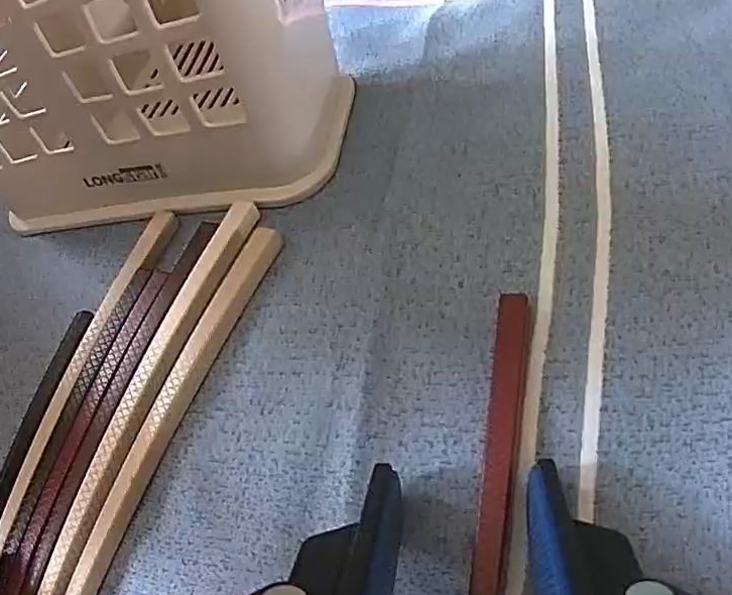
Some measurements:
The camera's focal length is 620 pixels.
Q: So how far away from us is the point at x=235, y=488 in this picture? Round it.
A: roughly 14cm
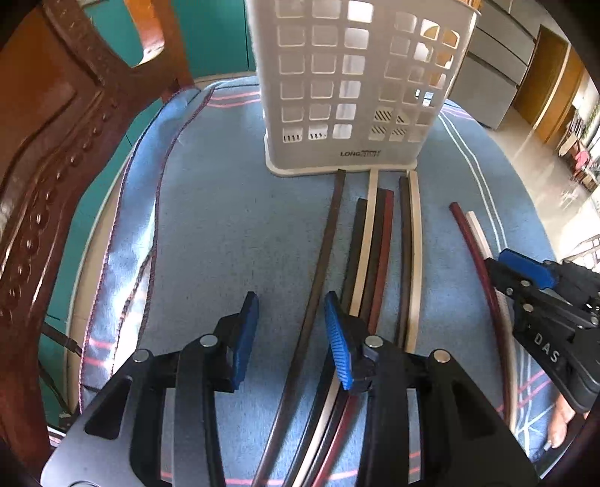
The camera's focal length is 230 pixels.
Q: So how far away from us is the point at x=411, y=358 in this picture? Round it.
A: roughly 7cm
